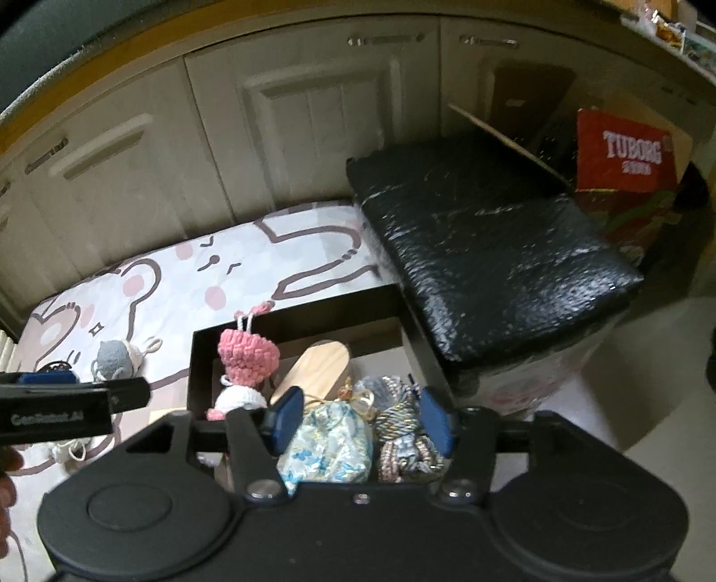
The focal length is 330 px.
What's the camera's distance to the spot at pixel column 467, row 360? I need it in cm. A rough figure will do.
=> 25
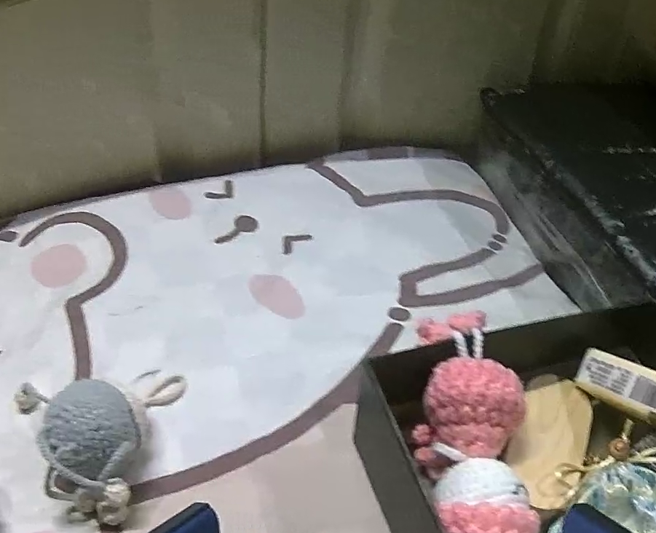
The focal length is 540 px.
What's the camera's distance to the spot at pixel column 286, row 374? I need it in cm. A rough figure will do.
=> 32
